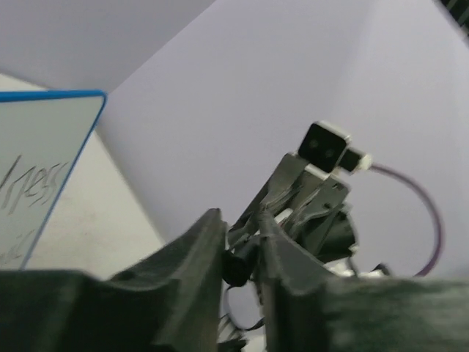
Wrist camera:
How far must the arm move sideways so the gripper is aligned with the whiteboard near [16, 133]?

Left: 17 cm

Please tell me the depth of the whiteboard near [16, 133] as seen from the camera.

23 cm

